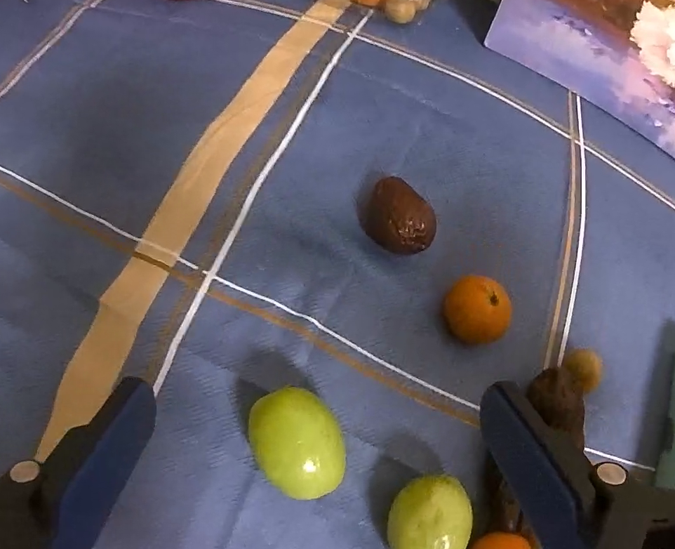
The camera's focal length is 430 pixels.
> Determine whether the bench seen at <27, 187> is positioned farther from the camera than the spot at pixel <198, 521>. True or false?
True
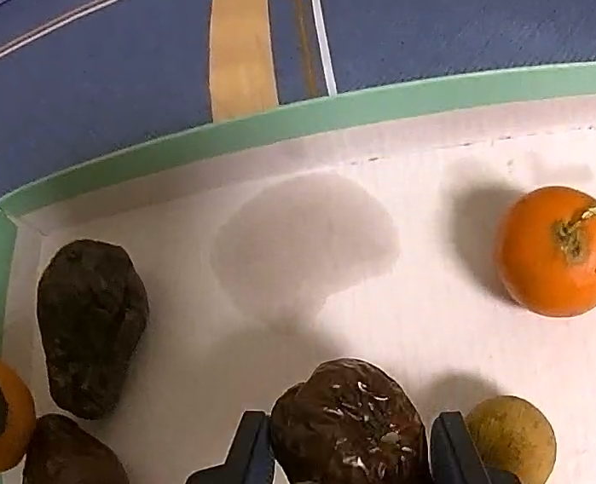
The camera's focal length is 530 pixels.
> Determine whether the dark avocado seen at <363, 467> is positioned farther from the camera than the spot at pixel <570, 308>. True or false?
False
